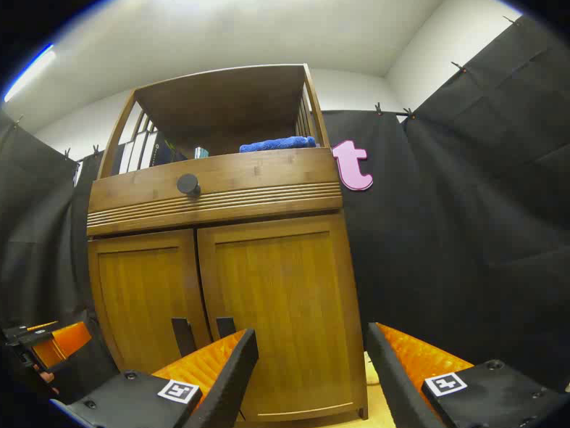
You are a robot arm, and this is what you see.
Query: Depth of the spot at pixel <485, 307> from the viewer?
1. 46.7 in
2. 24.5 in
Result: 2
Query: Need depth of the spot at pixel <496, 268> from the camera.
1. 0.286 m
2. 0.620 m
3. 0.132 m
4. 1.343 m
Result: 2
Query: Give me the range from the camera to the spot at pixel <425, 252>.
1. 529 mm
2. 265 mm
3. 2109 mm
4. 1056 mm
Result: 4
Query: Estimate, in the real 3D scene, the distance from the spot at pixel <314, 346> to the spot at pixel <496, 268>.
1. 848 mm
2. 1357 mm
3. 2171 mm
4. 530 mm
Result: 1
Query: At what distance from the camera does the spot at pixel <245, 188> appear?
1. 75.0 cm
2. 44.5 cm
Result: 2
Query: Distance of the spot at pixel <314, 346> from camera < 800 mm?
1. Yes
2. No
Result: 1
